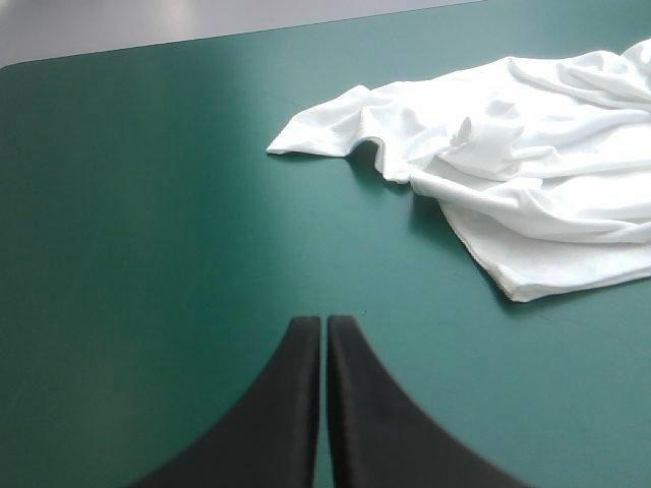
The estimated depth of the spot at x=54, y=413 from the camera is 295 mm.
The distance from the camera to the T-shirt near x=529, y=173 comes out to 413 mm.
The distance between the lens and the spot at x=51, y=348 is 330 mm.
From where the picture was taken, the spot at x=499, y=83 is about 536 mm away.
